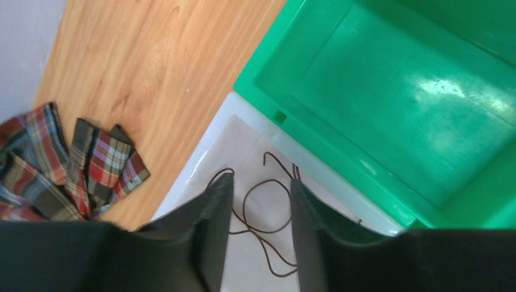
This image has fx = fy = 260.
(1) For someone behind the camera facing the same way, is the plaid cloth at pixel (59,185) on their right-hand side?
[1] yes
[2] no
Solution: [2]
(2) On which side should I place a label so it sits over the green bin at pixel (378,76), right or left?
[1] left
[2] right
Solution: [2]
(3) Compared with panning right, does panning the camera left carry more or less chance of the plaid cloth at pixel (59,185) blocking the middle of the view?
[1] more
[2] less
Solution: [1]
